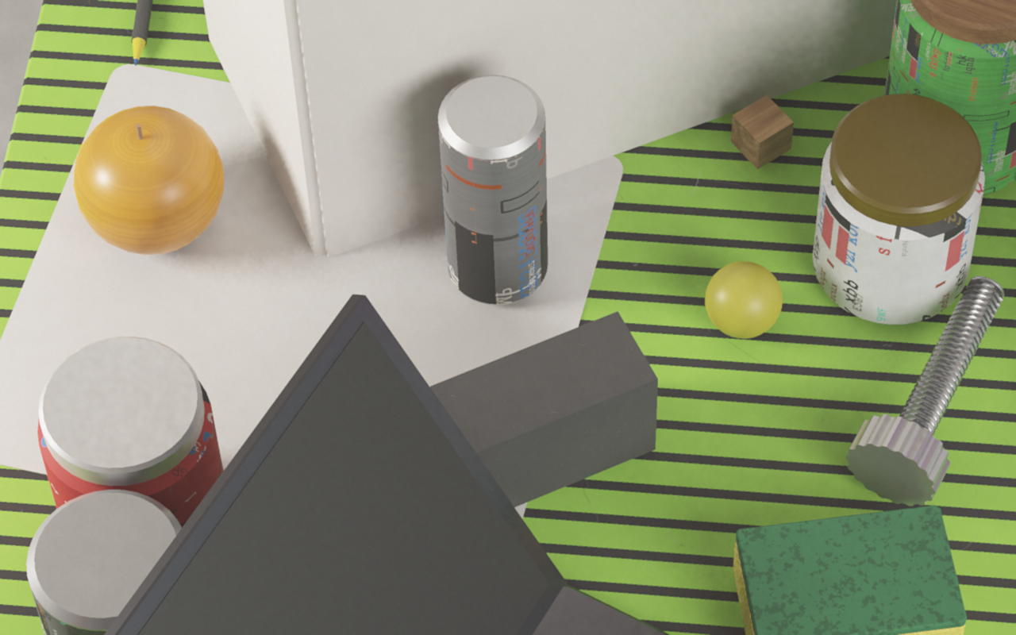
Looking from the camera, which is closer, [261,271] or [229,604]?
[229,604]

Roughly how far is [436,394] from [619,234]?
0.183 meters

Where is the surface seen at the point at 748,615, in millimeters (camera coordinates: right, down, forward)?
(116, 143, 1474)

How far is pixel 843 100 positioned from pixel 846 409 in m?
0.201

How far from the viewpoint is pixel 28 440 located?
1565 mm

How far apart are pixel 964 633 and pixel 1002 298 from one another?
185mm

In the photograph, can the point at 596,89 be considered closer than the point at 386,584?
No

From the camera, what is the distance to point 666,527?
5.017 feet

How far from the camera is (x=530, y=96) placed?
4.967 feet

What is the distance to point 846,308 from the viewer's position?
1.592m

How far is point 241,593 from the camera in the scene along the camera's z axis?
1340mm

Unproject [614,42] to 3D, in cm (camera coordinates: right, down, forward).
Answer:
(5.5, -14.2, 158.1)

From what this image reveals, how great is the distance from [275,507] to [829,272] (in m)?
0.371

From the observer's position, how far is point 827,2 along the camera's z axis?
1.631m

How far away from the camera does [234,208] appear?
5.399 ft

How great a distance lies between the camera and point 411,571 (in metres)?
1.418

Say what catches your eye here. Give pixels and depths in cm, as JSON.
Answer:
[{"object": "ball", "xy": [744, 299], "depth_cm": 156.2}]

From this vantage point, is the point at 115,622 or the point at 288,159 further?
the point at 288,159
